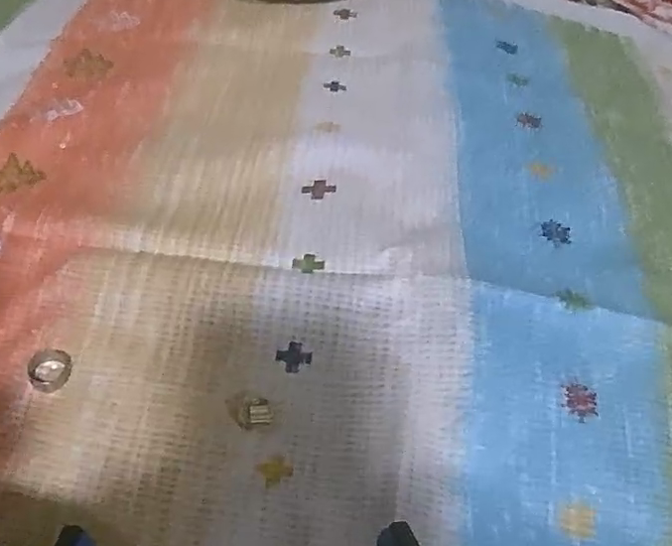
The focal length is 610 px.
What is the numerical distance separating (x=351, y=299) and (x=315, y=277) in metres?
0.02

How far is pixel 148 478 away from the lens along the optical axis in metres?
0.23

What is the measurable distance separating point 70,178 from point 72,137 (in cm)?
4.3

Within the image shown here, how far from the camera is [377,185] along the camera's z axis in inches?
14.13

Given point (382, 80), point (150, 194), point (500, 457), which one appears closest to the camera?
point (500, 457)

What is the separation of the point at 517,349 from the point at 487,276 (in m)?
0.05

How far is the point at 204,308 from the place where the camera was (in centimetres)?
29.2

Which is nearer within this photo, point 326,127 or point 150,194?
point 150,194

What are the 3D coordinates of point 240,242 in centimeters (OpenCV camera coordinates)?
(-5.0, -1.6, 32.0)

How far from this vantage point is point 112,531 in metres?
0.22

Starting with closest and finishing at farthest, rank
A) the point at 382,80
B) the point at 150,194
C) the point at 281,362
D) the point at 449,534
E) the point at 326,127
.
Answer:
1. the point at 449,534
2. the point at 281,362
3. the point at 150,194
4. the point at 326,127
5. the point at 382,80

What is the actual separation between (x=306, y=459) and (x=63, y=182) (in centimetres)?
22.4

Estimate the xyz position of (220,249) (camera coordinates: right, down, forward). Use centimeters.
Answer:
(-5.9, -1.3, 31.6)

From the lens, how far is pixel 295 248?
32.1cm

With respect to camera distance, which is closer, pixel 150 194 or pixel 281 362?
pixel 281 362

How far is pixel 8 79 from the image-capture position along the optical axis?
0.42 metres

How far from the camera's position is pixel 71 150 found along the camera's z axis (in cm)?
36.2

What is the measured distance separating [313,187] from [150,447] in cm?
17.7

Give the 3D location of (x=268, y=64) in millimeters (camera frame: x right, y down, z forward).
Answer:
(-46, -158, 439)

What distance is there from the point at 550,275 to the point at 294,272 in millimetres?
140

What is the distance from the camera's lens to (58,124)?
0.38 meters

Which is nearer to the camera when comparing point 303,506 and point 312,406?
point 303,506

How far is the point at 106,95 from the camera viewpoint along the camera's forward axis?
0.40 m
